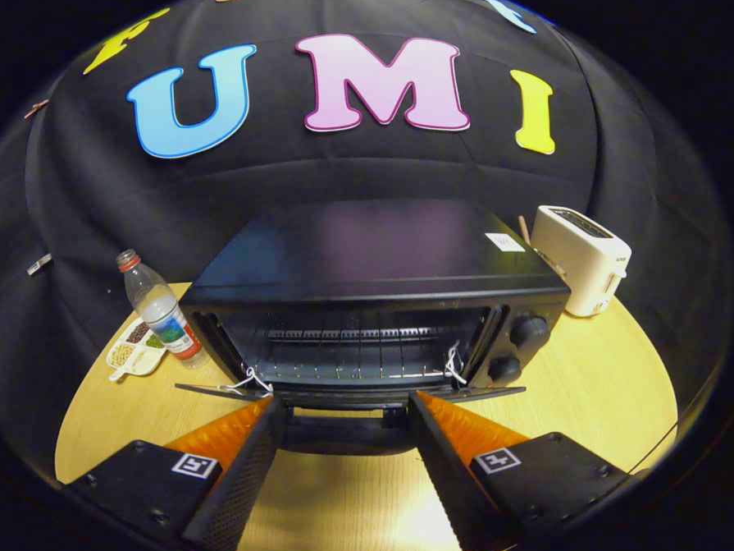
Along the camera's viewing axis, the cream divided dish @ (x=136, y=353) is 32.5 centimeters out.
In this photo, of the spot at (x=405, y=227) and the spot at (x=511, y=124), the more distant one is the spot at (x=511, y=124).
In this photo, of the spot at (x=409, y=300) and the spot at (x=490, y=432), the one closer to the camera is the spot at (x=490, y=432).
